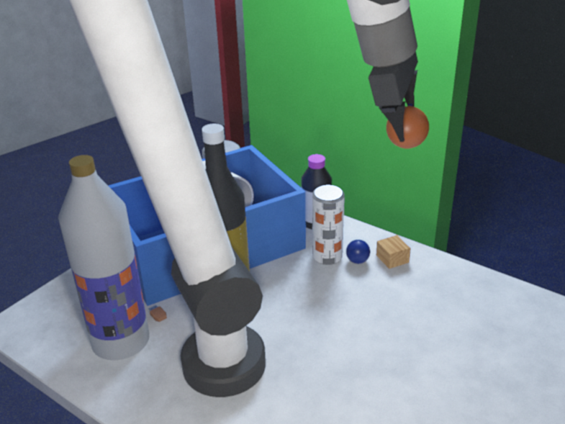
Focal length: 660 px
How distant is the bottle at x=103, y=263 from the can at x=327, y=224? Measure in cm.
38.6
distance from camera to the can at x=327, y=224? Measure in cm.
110.3
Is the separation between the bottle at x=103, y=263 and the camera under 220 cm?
Yes.
